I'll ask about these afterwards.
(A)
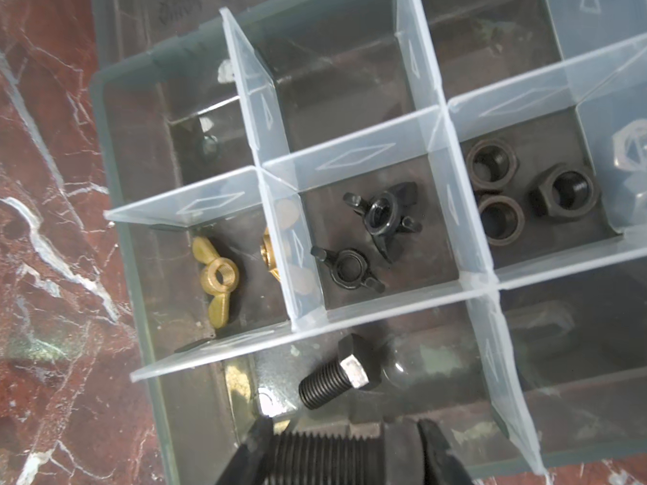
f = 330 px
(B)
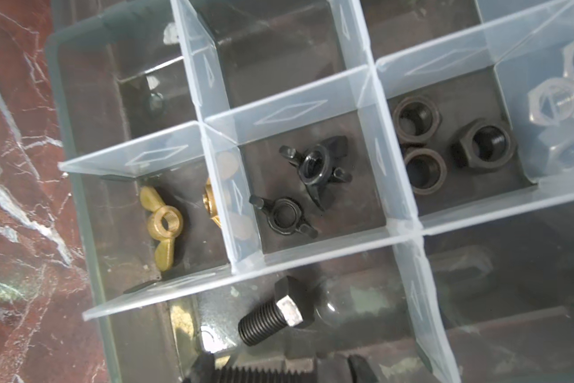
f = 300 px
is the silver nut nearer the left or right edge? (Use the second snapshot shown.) Right
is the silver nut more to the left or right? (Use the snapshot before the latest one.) Right
